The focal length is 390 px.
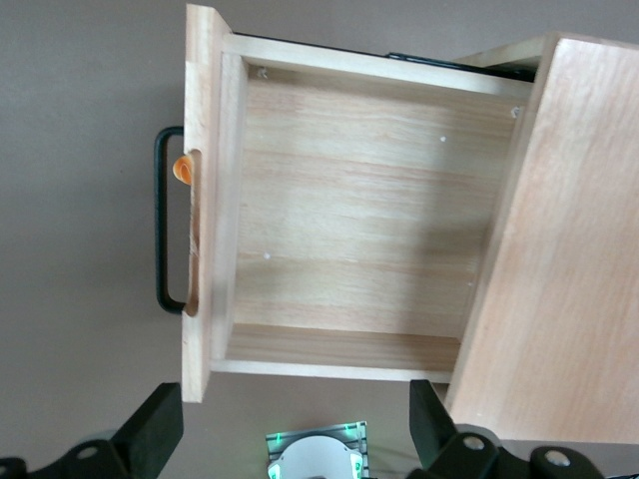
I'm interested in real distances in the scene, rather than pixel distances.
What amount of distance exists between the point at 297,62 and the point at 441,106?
15.7cm

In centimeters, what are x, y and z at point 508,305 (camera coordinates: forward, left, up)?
(30.4, -14.7, -4.8)

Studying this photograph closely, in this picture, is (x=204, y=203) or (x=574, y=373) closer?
(x=204, y=203)

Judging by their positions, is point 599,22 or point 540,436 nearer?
point 540,436

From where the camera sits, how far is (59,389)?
676mm

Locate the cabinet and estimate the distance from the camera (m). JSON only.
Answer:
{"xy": [568, 249], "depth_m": 0.293}

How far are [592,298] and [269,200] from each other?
11.60 inches

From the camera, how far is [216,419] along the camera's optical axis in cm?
72.5

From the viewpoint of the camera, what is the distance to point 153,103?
53.9 centimetres

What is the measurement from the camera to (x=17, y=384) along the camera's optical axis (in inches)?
26.22

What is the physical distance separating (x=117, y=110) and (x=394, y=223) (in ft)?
1.378

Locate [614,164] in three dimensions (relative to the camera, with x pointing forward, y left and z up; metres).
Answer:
(0.274, -0.208, 0.058)

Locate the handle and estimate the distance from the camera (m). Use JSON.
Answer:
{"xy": [160, 230], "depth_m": 0.341}

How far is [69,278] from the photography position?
24.13 inches

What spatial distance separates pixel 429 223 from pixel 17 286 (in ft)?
2.084

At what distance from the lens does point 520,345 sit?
31.8cm

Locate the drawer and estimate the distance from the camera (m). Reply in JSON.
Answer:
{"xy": [359, 230], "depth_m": 0.406}

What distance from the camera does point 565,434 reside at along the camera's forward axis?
1.161 feet

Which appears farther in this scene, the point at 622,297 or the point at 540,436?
the point at 540,436

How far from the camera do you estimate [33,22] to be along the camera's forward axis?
497 mm
